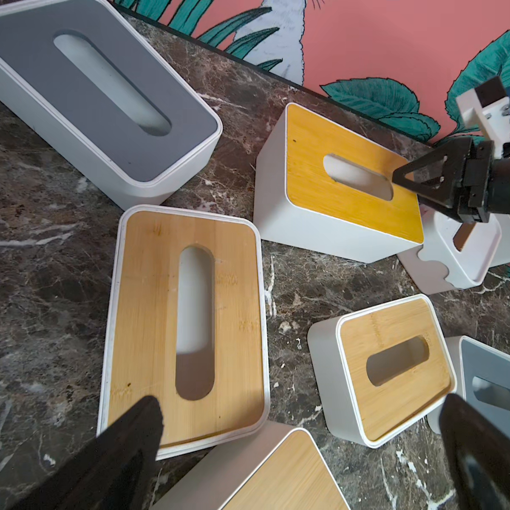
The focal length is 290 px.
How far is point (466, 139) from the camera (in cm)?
30.4
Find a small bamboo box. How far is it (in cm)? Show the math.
Position in the image: (187, 344)
Endpoints: (107, 327), (266, 343)
Span in the image = sqrt((266 - 107)^2 + (343 - 327)^2) = 160 px
Physical span: about 12.3 cm
Depth = focal length * physical span / span in the image = 290 * 12.3 / 160 = 22.3 cm
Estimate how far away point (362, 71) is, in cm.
52.3
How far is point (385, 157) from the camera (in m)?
0.388
